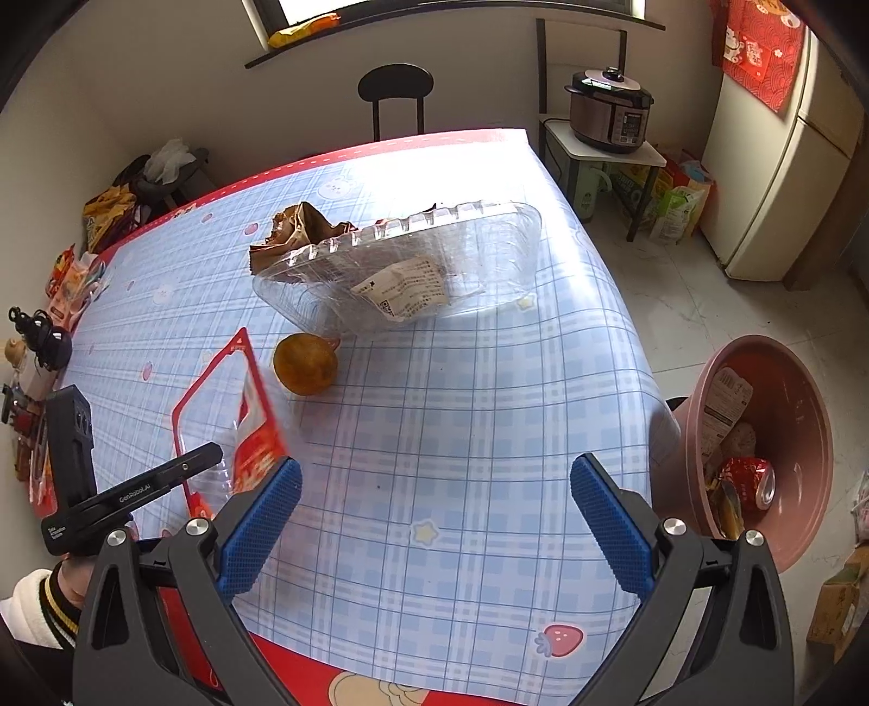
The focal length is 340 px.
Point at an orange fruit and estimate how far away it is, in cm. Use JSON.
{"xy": [306, 363], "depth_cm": 23.7}
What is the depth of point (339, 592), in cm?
19.4
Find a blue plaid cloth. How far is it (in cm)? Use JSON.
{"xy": [435, 424], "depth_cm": 24.1}
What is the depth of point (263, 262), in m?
0.200
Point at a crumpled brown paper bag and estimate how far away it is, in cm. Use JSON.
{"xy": [299, 228], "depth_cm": 21.3}
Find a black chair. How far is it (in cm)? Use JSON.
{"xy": [395, 93], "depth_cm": 72.2}
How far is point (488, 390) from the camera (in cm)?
24.3
